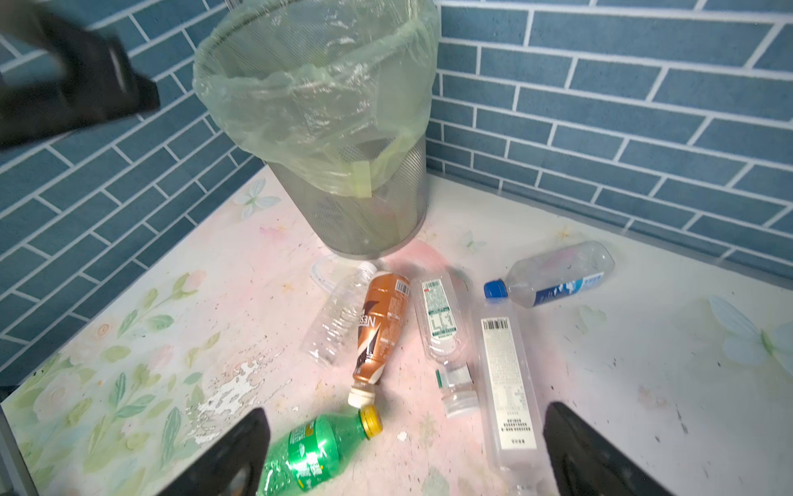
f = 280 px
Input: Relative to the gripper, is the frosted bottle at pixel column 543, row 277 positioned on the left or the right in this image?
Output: Right
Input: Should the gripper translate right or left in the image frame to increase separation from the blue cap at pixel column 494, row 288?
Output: Left
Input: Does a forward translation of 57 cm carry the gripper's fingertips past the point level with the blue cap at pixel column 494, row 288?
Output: Yes
